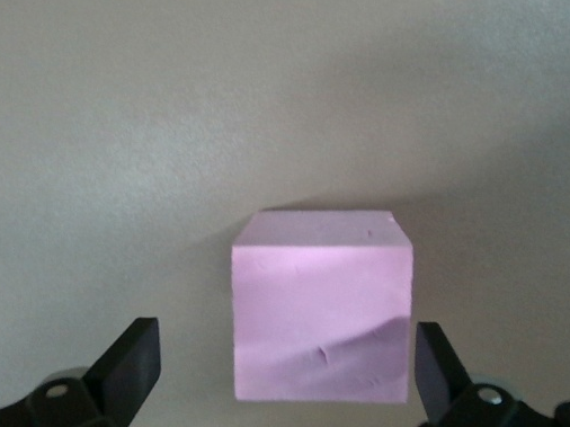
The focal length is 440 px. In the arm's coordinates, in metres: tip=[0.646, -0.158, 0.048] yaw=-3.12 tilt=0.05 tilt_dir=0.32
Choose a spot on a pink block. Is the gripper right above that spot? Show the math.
Pink block: pixel (323, 307)
Spot straight below the gripper: (288, 344)
Offset right in the picture ≈ 0.013 m
Offset up in the picture ≈ 0.018 m
Picture right, in the arm's axes = (cos(yaw), sin(yaw)) = (cos(-3.12), sin(-3.12)) = (-1.000, -0.022)
Picture up, in the arm's axes = (-sin(yaw), cos(yaw)) = (0.022, -1.000)
Move = offset right × picture right + offset up × picture up = 0.013 × (-1.000, -0.022) + 0.018 × (0.022, -1.000) = (-0.013, -0.018) m
Target = tip + move = (0.646, -0.158) + (-0.013, -0.018) = (0.633, -0.176) m
Distance to move = √((-0.013)² + (-0.018)²) = 0.022 m
Lined up (within 0.02 m)? 0.022 ≥ 0.02, so no
